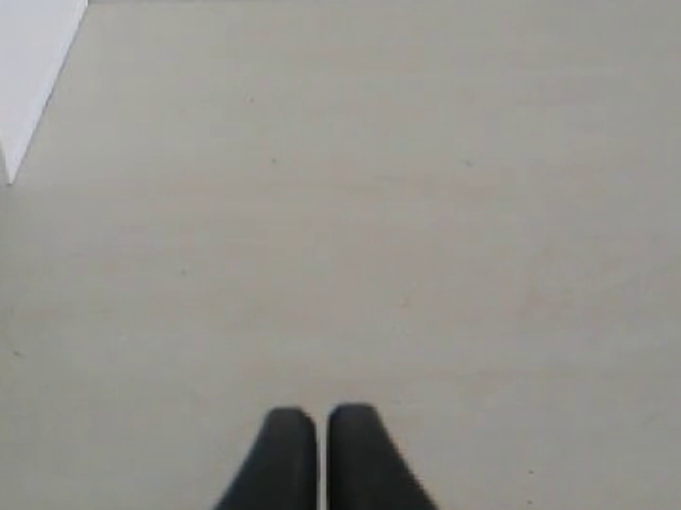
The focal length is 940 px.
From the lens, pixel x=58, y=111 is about 54.6 centimetres away.
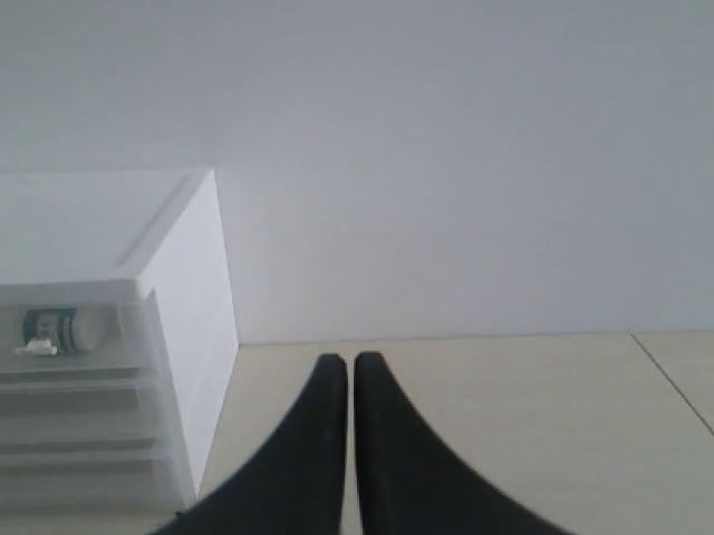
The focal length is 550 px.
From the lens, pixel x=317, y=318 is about 70.2 centimetres away.
